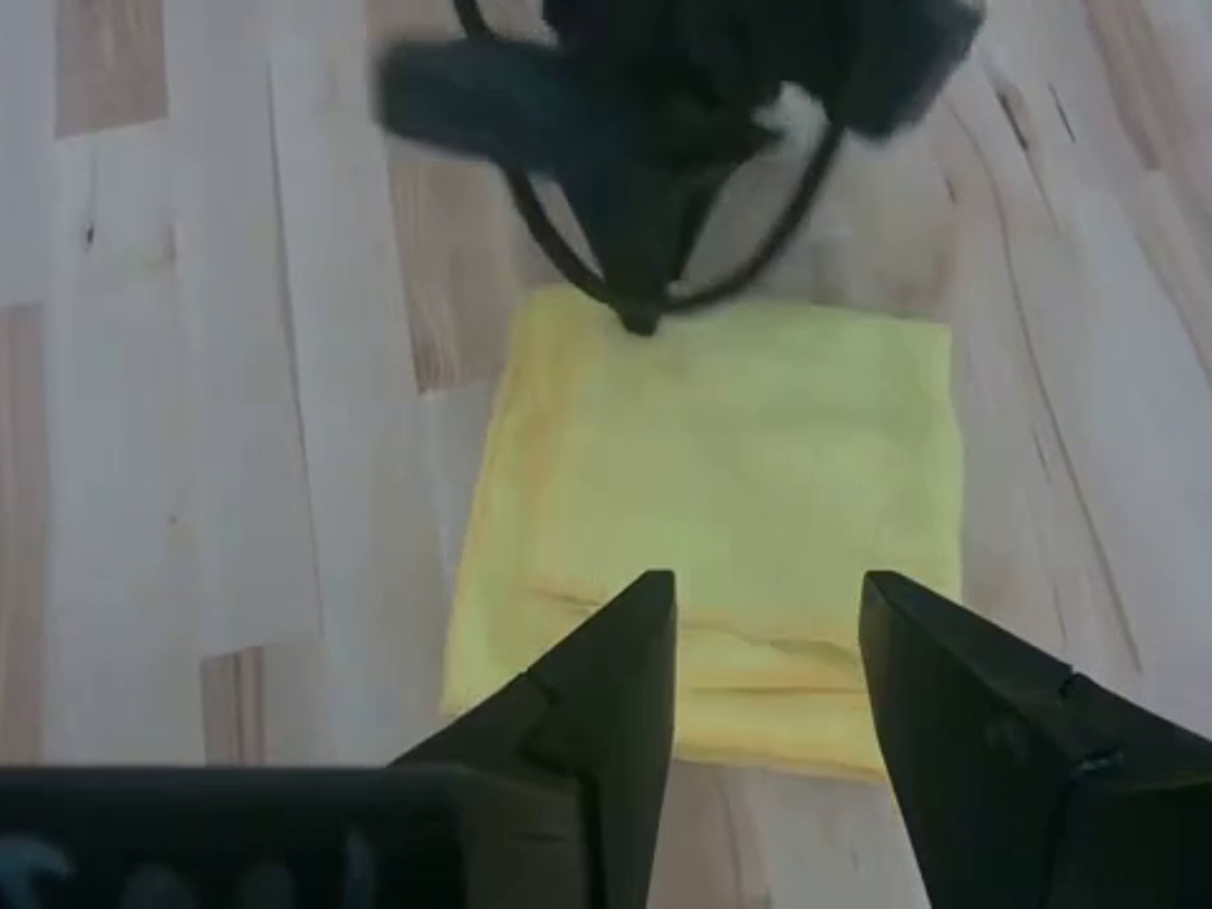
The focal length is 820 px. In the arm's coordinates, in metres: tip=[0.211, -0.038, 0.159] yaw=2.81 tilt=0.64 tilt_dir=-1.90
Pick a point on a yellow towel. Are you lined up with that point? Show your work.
Yellow towel: at (725, 450)
Spot straight below the gripper: (728, 659)
Gap right in the picture ≈ 0.000 m
Gap up in the picture ≈ 0.074 m
Picture right, in the arm's axes = (cos(yaw), sin(yaw)) = (cos(2.81), sin(2.81)) = (-0.946, 0.326)
Picture up, in the arm's axes = (-sin(yaw), cos(yaw)) = (-0.326, -0.946)
Move = gap right × picture right + gap up × picture up = 0.000 × (-0.946, 0.326) + 0.074 × (-0.326, -0.946) = (-0.024, -0.070) m
Goal = tip + move = (0.211, -0.038) + (-0.024, -0.070) = (0.187, -0.108) m
Distance to move = √((-0.024)² + (-0.070)²) = 0.074 m
Lined up (within 0.02 m)? 0.074 ≥ 0.02, so no
